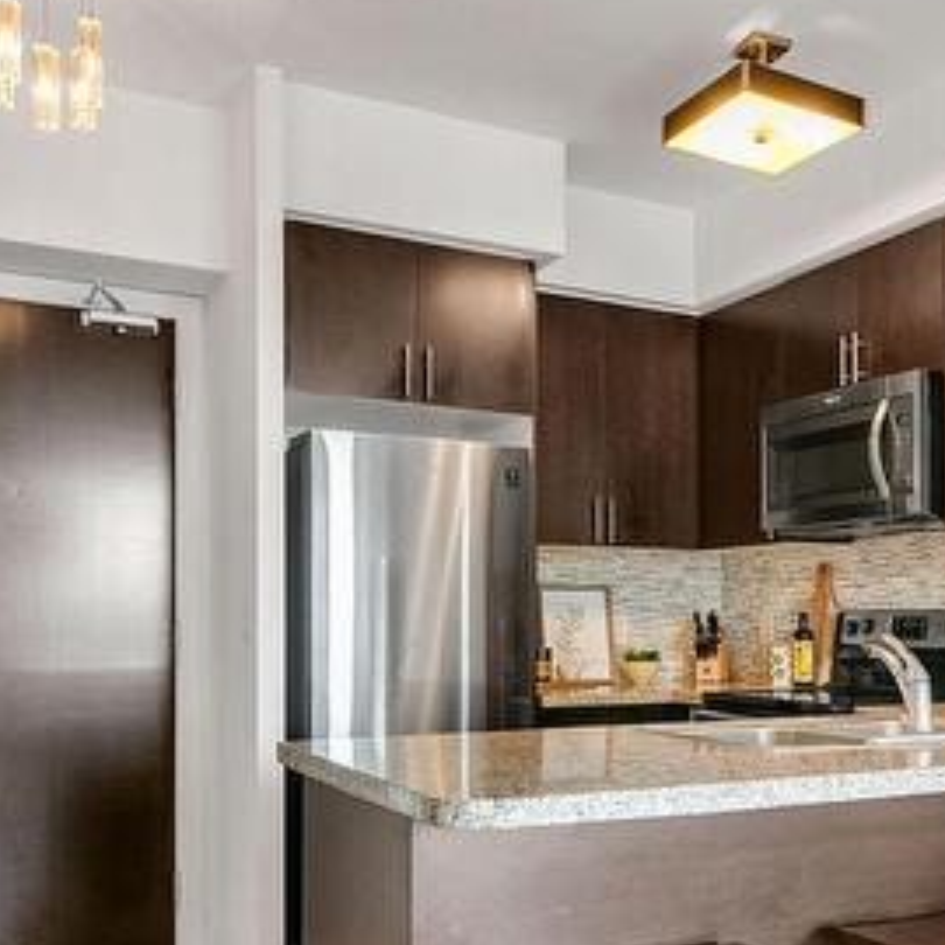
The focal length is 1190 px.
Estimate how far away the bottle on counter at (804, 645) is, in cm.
434.0
